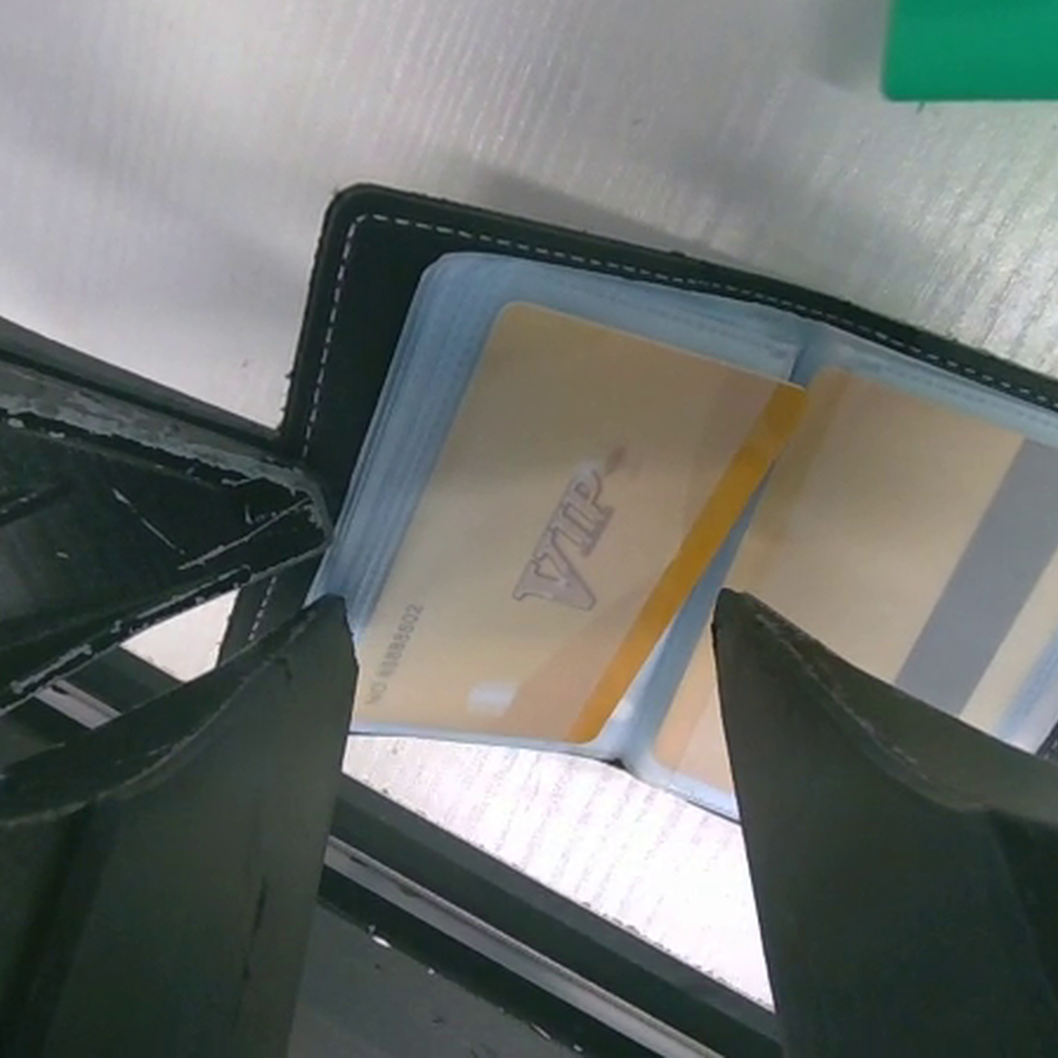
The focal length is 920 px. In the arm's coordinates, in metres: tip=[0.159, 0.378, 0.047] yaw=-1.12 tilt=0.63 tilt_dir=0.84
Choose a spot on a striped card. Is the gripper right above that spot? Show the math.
Striped card: pixel (955, 586)
Going straight down, the gripper lands at: (545, 580)
Offset right in the picture ≈ 0.071 m
Offset up in the picture ≈ -0.005 m
Picture right, in the arm's axes = (cos(yaw), sin(yaw)) = (cos(-1.12), sin(-1.12)) = (0.436, -0.900)
Picture up, in the arm's axes = (-sin(yaw), cos(yaw)) = (0.900, 0.436)
Move = offset right · picture right + offset up · picture up = 0.071 · (0.436, -0.900) + (-0.005) · (0.900, 0.436) = (0.026, -0.066) m
Target = tip + move = (0.159, 0.378) + (0.026, -0.066) = (0.185, 0.312) m
Length of the move = √(0.026² + (-0.066)²) = 0.071 m
Lined up (within 0.02 m)? 0.071 ≥ 0.02, so no
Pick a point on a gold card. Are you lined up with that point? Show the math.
Gold card: pixel (541, 516)
Going straight down, the gripper lands at: (545, 580)
Offset right in the picture ≈ 0.000 m
Offset up in the picture ≈ 0.012 m
Picture right, in the arm's axes = (cos(yaw), sin(yaw)) = (cos(-1.12), sin(-1.12)) = (0.436, -0.900)
Picture up, in the arm's axes = (-sin(yaw), cos(yaw)) = (0.900, 0.436)
Move = offset right · picture right + offset up · picture up = 0.000 · (0.436, -0.900) + 0.012 · (0.900, 0.436) = (0.011, 0.005) m
Target = tip + move = (0.159, 0.378) + (0.011, 0.005) = (0.170, 0.383) m
Length of the move = √(0.011² + 0.005²) = 0.012 m
Lined up (within 0.02 m)? 0.012 < 0.02, so yes
